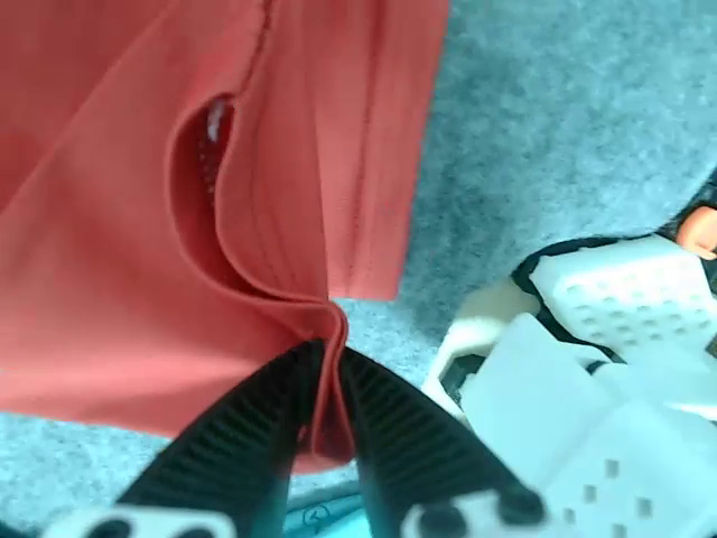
Query: How far does the camera sit from point x=22, y=435? No need to be exact. Tell me briefly.
Result: Roughly 175 millimeters from the viewpoint.
Query: I'd like the distance from the camera to point x=404, y=484. No need to be exact. Tell me briefly.
Result: 84 millimeters, roughly.
Query: What is the direct line distance between point x=106, y=249 and point x=141, y=365? No need to be exact. Tell me briefly.
Result: About 35 millimeters, straight-line.
Query: Would point x=141, y=365 be farther from the viewpoint than point x=42, y=448? True or false?
Result: false
Query: How far off is point x=473, y=488 from whoever took this picture? No need to be exact. Tell me briefly.
Result: 82 millimeters from the camera.
Query: At what distance from the camera does point x=106, y=249 appear? No need to be exact. Answer in a sentence.
Result: The camera is 135 millimeters from point x=106, y=249.
